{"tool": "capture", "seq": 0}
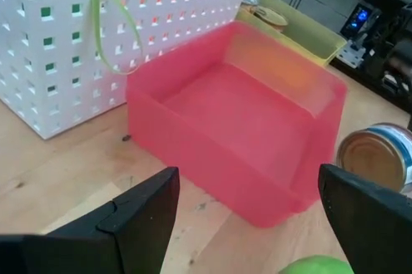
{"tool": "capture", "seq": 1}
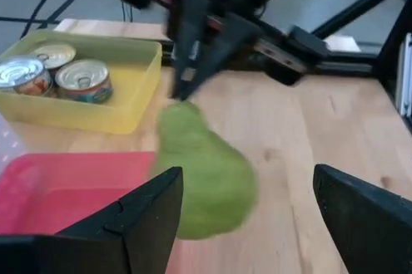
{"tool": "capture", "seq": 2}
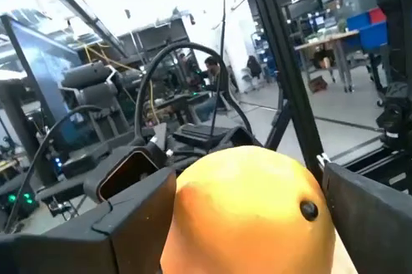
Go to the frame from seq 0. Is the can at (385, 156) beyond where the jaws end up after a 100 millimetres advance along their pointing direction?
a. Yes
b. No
a.
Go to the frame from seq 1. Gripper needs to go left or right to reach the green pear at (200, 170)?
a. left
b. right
a.
